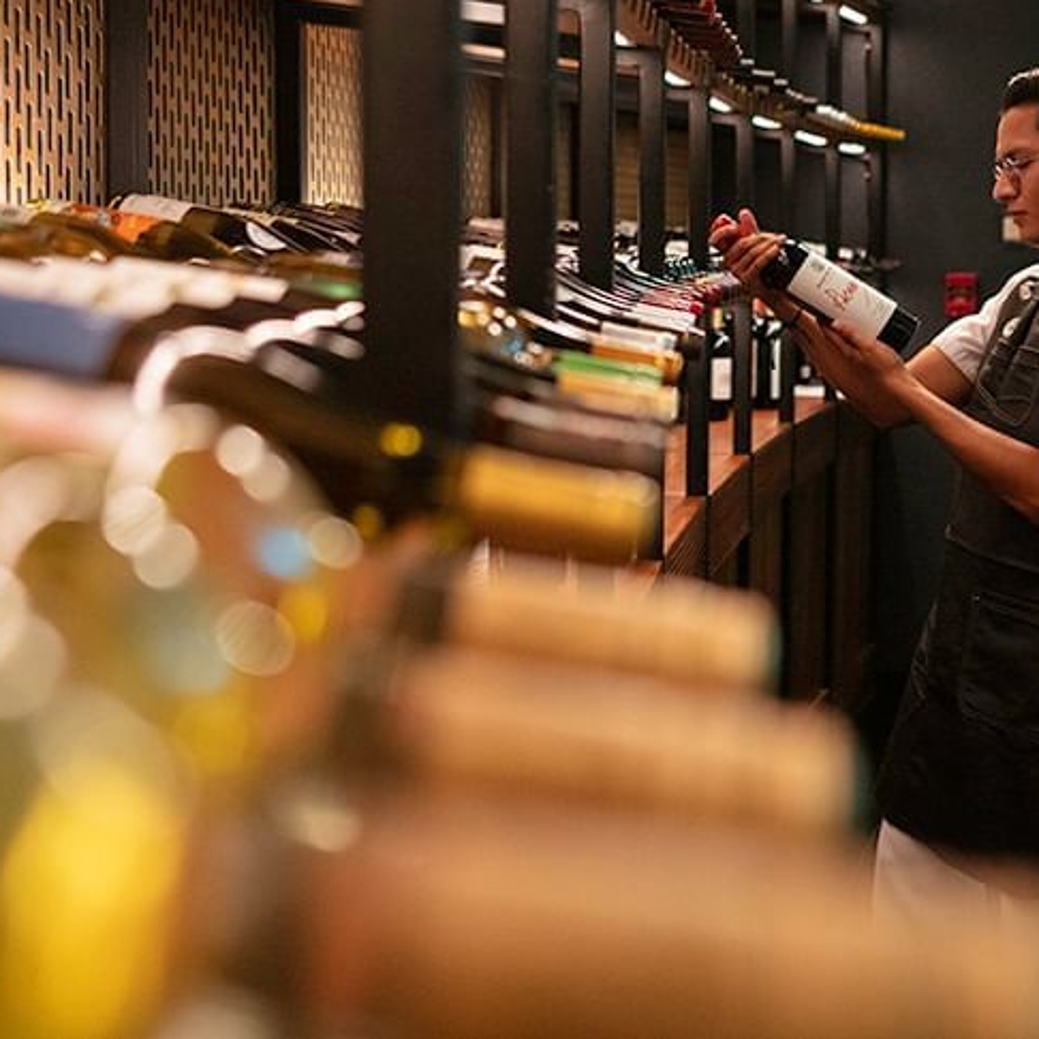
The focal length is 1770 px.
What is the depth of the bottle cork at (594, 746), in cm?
41.1
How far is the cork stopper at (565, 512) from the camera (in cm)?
67.8
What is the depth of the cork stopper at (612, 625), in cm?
51.1
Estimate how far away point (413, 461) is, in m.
0.696
